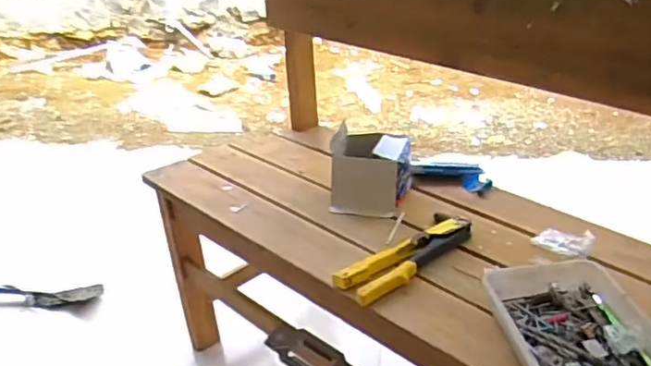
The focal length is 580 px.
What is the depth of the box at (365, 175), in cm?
103.4
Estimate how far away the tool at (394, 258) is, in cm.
86.5
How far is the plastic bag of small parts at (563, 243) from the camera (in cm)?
89.2
